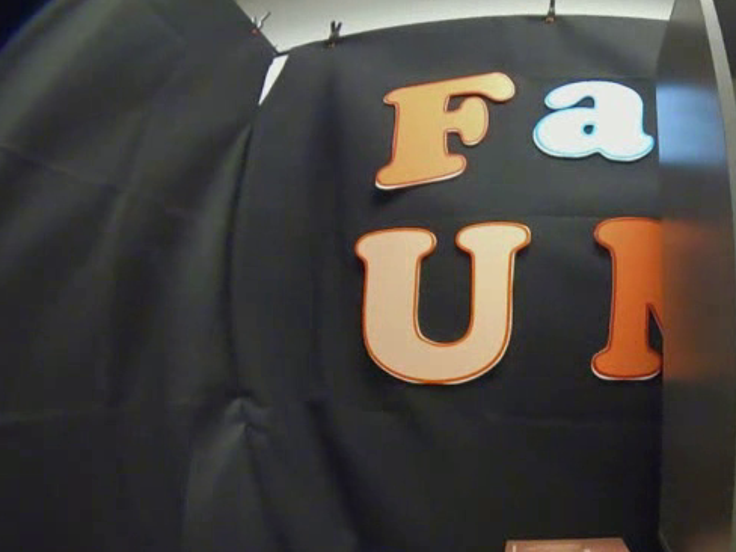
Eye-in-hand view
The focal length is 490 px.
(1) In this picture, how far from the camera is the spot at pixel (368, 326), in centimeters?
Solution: 89.2 centimeters.
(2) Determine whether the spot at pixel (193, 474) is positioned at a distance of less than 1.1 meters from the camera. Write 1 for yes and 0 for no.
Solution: 1
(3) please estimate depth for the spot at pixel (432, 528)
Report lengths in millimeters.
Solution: 780 millimeters.
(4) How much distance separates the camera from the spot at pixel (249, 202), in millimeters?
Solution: 1012 millimeters.
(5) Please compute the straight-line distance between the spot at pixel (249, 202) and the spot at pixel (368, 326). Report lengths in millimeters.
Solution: 406 millimeters.
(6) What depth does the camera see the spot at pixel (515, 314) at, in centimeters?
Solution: 77.9 centimeters.
